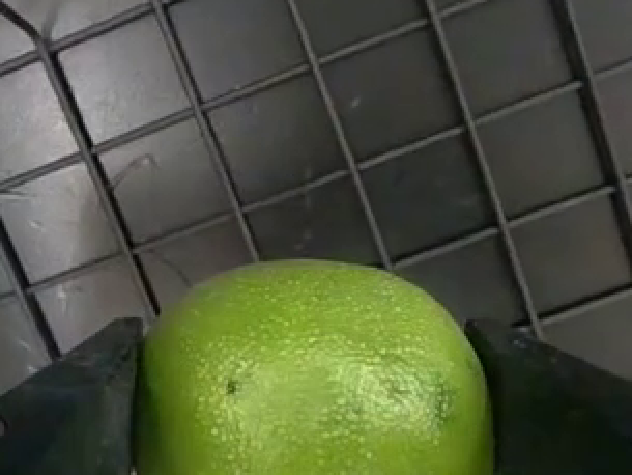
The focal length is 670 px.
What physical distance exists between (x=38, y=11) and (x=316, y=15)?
0.065 metres

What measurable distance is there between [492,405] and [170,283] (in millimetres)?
90

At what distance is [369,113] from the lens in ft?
0.526

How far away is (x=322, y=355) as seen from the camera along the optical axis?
8.5cm

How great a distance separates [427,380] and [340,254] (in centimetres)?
8.0

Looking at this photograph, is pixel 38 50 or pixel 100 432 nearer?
pixel 100 432

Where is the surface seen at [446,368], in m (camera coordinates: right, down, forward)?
(0.017, 0.017, 0.089)

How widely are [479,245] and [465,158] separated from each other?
2.1 cm

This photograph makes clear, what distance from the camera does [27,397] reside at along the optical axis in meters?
0.074

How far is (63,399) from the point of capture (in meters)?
0.073

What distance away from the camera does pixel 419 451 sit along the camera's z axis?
0.084 meters

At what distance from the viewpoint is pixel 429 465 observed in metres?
0.085

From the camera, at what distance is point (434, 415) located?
8.5cm

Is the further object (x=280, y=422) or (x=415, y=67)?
(x=415, y=67)

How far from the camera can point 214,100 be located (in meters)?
0.156

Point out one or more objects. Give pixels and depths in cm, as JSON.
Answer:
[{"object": "green lime-like fruit", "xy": [313, 417], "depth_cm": 8.2}]

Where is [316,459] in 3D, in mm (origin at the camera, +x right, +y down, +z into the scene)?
(0, 27, 82)
